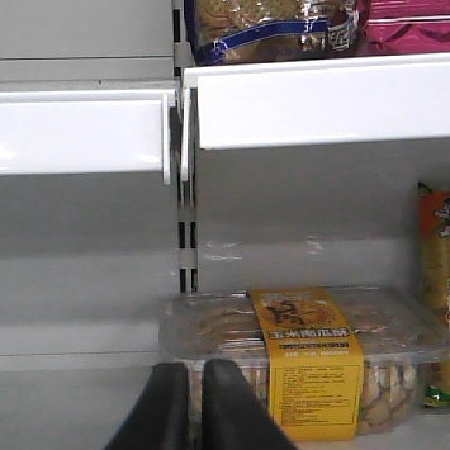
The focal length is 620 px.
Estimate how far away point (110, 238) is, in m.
0.631
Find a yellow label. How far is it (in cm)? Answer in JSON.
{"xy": [313, 347], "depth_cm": 49.8}
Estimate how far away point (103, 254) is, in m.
0.635
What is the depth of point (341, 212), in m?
0.626
